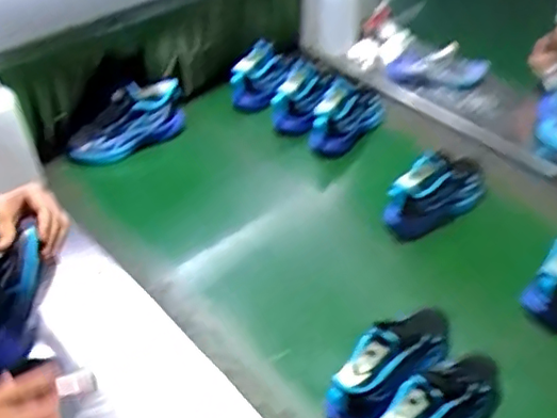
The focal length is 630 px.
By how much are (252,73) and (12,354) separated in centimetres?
89.0

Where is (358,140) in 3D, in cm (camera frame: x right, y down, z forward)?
(18.5, -15.9, 145.9)

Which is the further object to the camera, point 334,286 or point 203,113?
point 203,113

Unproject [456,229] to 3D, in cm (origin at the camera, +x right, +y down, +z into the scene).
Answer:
(35.5, 4.1, 125.9)

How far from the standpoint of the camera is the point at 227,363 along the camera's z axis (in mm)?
968

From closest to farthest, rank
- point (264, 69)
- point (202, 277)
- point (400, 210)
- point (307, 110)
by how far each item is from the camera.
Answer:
point (400, 210)
point (202, 277)
point (307, 110)
point (264, 69)

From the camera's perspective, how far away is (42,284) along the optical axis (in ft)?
3.10

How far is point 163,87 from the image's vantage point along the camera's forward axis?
1.57 meters

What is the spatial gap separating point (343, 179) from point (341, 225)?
0.12 meters

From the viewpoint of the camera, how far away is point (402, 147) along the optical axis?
4.626ft

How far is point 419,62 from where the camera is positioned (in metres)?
1.60

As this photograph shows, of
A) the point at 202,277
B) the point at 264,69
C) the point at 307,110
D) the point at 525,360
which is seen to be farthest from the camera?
the point at 264,69

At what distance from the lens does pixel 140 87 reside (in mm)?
1552

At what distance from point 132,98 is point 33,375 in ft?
3.01

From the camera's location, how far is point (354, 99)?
1407 millimetres

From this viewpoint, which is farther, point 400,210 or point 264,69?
point 264,69

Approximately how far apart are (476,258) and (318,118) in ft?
1.45

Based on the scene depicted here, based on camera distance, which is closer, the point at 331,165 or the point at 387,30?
the point at 331,165

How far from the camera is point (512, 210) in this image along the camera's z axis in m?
1.26

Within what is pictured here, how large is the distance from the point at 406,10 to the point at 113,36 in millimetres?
804

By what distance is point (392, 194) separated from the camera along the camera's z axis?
3.791ft

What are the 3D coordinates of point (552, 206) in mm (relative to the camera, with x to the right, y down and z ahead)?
(547, -5, 1257)

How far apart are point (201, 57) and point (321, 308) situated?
0.73 meters
